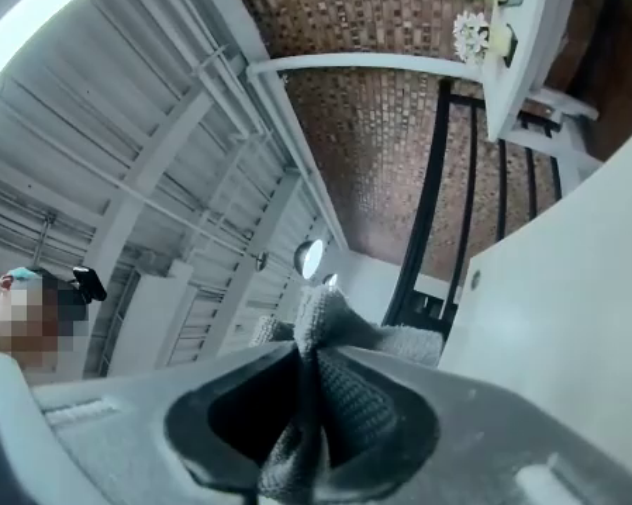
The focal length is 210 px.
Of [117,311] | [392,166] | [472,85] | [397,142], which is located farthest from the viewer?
[392,166]

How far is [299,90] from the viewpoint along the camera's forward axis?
1712 millimetres

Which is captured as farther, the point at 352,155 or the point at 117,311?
the point at 352,155

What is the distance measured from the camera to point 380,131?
1857mm

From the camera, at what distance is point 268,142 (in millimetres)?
2667

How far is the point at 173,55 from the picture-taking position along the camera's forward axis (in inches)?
45.12

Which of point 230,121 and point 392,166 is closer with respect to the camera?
point 230,121

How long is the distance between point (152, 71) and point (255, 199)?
1955mm

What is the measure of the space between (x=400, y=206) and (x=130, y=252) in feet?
10.967

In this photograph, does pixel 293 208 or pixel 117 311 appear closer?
pixel 117 311

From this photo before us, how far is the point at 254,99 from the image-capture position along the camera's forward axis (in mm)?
1813

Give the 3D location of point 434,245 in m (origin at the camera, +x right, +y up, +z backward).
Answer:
(2.209, 0.109, -3.714)

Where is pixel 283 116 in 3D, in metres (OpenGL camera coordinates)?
(-0.354, 1.525, -2.087)

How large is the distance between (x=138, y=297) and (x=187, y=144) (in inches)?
57.07

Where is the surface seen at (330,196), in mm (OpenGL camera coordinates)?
(253, 991, -3660)

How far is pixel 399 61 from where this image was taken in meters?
1.017

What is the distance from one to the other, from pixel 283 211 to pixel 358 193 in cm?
118.0

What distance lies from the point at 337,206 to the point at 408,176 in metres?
1.757

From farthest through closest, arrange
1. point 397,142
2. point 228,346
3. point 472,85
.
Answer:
point 228,346
point 397,142
point 472,85

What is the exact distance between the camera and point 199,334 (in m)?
2.634

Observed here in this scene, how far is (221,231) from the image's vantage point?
8.128 feet

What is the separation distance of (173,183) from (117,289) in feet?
3.640

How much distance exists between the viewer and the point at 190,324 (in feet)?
8.030
